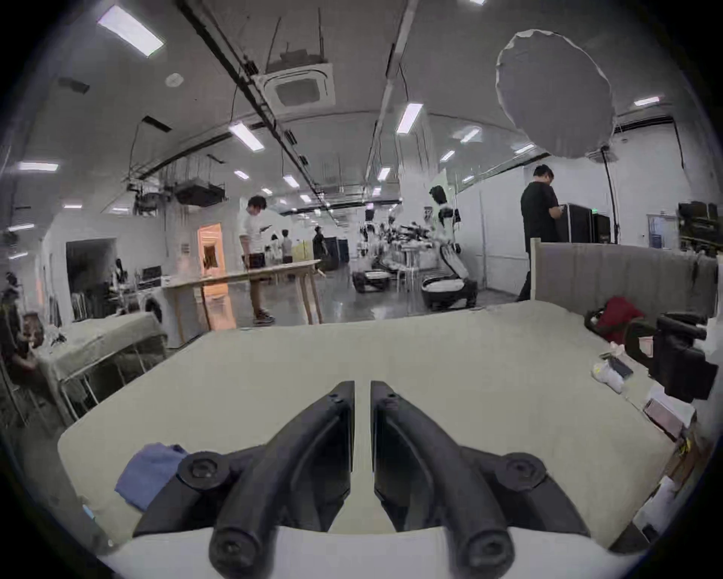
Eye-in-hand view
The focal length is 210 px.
distance from camera to the spot at (501, 453) - 0.25 meters.
distance from camera to the spot at (354, 177) - 7.50 meters.
distance from camera to the spot at (450, 244) - 2.45 meters.
distance from camera to the spot at (503, 129) - 5.04 meters.
distance from camera to the spot at (385, 264) - 5.02 meters.
distance from camera to the spot at (401, 378) - 0.56 meters.
the spot at (236, 145) distance to camera - 5.17 meters.
